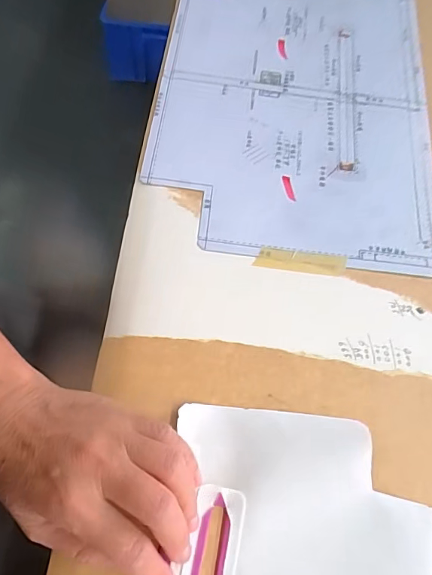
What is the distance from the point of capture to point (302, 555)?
0.249m

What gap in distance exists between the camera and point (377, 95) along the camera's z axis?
41.5 centimetres

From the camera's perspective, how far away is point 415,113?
41.3 cm

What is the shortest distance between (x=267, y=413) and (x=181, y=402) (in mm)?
58

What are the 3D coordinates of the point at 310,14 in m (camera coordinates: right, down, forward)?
(0.094, -0.274, 0.458)

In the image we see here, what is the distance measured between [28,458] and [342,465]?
188 millimetres

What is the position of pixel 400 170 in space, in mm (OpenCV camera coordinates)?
(154, -97, 379)

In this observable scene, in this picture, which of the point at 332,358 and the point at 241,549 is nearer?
the point at 241,549

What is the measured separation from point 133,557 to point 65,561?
0.184ft

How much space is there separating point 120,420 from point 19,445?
0.184 ft

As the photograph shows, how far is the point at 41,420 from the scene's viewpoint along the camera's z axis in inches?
9.28

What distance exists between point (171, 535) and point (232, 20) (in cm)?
46.0

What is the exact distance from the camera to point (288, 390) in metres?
0.291

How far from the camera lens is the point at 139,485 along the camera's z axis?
0.699 ft

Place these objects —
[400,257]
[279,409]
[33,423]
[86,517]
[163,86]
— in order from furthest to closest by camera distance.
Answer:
[163,86]
[400,257]
[279,409]
[33,423]
[86,517]

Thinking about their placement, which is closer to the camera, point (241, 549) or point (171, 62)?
point (241, 549)

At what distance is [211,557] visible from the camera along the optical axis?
0.244 m

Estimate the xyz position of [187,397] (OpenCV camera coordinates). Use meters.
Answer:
(-0.019, 0.073, 0.280)

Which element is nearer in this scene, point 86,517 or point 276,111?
point 86,517

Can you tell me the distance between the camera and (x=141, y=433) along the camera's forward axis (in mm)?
242

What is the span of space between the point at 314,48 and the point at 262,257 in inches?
9.34

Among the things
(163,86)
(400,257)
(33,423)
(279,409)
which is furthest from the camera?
(163,86)

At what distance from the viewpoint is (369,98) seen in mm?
413
